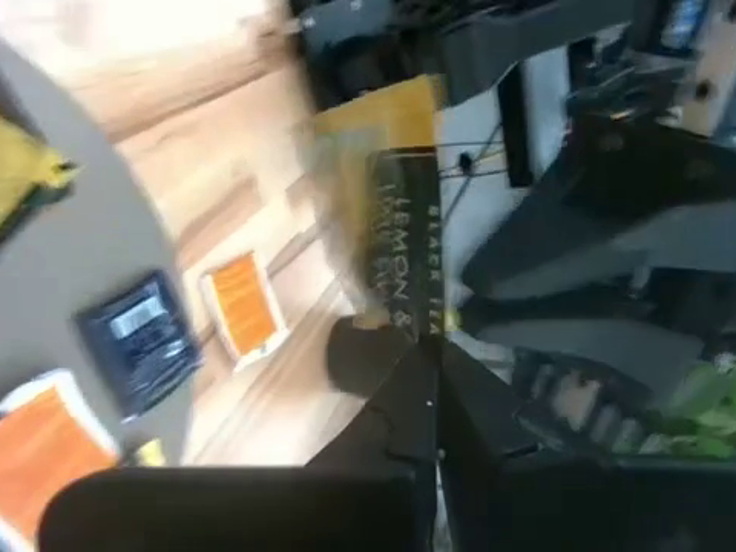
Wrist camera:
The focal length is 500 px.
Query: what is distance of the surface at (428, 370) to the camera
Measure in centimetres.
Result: 8.8
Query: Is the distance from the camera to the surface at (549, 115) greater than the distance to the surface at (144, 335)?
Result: Yes
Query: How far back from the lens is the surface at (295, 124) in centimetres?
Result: 46.6
